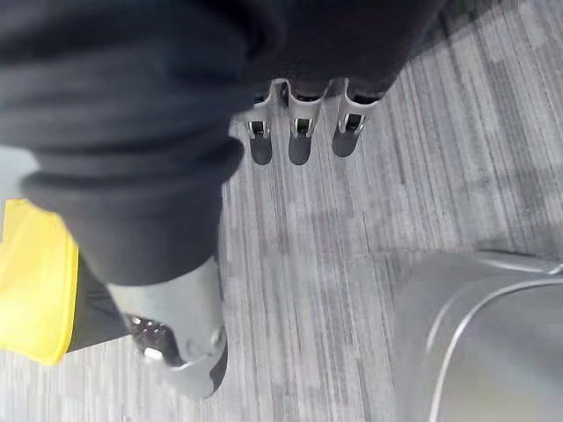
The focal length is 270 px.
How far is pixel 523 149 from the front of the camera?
0.495 meters

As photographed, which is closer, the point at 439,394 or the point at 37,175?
the point at 37,175

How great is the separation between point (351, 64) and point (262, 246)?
2.119ft

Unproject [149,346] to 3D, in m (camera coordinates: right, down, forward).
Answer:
(-0.029, 0.029, 0.061)

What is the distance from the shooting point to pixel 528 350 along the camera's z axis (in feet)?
0.583

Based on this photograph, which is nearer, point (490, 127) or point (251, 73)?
point (251, 73)

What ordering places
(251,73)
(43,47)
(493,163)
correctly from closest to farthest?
(43,47) → (251,73) → (493,163)

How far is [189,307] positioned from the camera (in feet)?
0.198

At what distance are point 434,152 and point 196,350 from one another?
634mm

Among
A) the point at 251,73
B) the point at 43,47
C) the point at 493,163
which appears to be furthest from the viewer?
the point at 493,163

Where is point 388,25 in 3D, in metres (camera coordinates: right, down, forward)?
(0.025, -0.042, 0.057)

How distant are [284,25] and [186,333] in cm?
6.9

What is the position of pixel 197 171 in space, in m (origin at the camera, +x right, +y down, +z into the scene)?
(-0.014, -0.009, 0.048)

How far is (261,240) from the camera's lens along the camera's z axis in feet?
2.313

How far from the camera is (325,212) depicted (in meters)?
0.639

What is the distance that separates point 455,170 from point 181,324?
63.2 cm

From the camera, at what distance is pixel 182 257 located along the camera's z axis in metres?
0.054

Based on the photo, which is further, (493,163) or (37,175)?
(493,163)

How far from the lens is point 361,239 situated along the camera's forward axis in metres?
0.598

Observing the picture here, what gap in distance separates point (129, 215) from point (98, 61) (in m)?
0.023

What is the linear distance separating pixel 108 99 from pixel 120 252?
2.7 cm

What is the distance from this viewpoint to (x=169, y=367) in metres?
0.065

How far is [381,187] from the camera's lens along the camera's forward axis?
0.592m
